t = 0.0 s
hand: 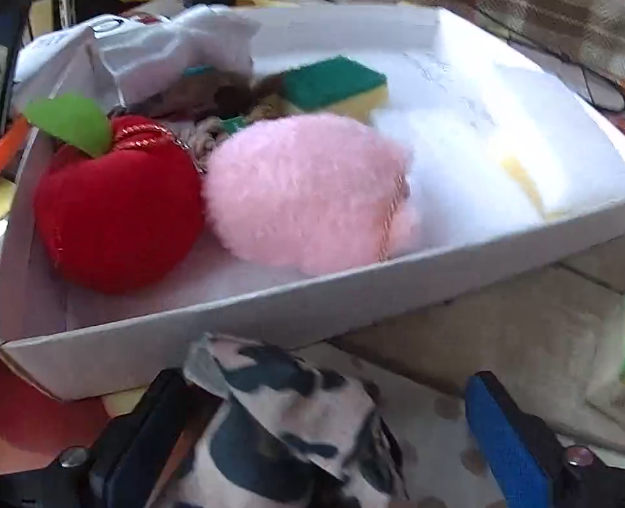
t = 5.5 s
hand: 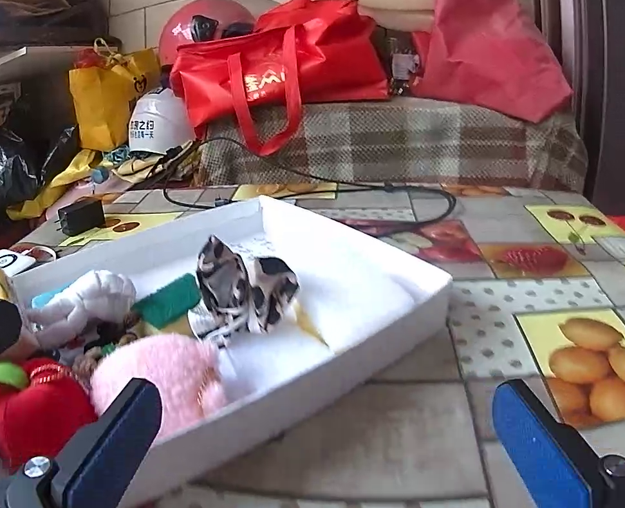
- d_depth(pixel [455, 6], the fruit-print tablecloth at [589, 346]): 30.4 centimeters
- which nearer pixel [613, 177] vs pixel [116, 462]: pixel [116, 462]
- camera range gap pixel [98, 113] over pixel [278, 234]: 36.7 centimeters
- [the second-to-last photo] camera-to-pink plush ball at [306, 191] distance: 11.4 centimeters
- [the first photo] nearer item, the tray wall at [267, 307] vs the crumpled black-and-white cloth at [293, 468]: the crumpled black-and-white cloth
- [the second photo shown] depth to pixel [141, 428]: 9.1 centimeters
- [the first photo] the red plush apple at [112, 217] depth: 10.4 centimeters
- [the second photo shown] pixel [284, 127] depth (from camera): 64.1 centimeters
